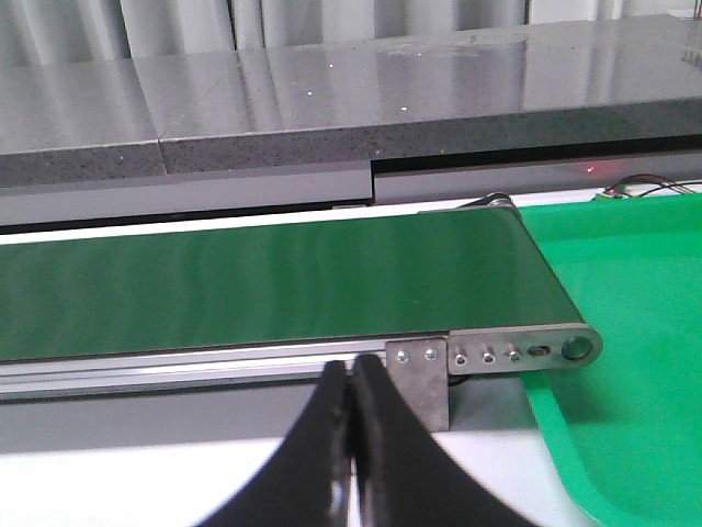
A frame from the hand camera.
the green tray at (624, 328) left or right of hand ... Right
